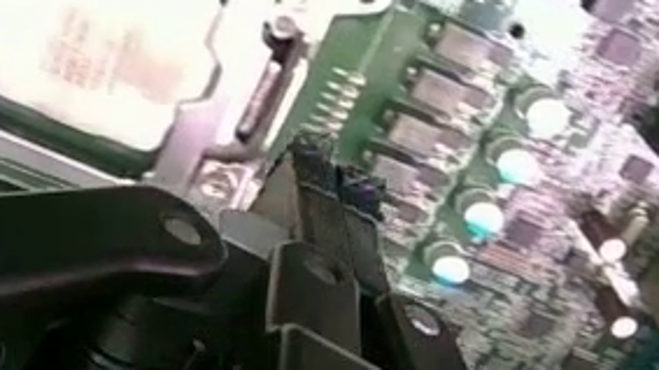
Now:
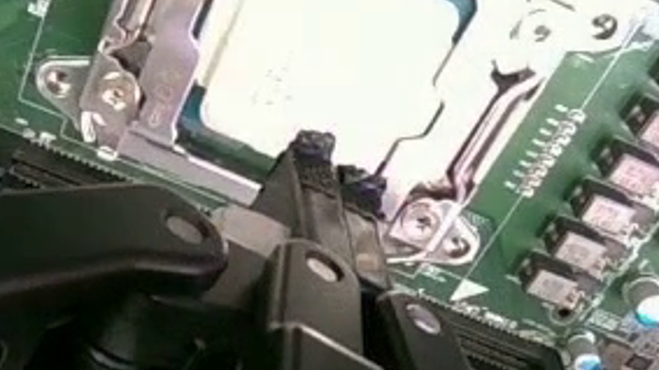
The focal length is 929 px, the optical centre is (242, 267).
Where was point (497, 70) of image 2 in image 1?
[271, 34]
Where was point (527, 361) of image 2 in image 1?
hidden
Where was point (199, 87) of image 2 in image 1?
out of view
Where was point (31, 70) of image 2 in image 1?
out of view
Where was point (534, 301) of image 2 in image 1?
hidden
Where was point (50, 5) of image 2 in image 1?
out of view
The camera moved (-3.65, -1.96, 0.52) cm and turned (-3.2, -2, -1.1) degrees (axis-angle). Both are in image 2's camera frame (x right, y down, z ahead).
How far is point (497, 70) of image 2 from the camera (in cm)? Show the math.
In image 1: (271, 34)
Lens distortion: small
With the camera's turn undone = (271, 34) rotated by (3.2, 2, 1.1) degrees = (309, -22)
Parallax in x = 309 - 497 = -188 px
Pixels from centre = 309 - 242 = 67 px
Depth = (focal length * move right - pixels from centre * move ahead) / parallax = (929 * (-3.65) - 67 * 0.52) / (-188) = (-3390.85 - 34.84) / (-188) = -3425.69 / (-188) = 18.2 cm
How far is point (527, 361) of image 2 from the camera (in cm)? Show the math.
In image 1: hidden, so can't triangulate
Depth ~ 21.9 cm
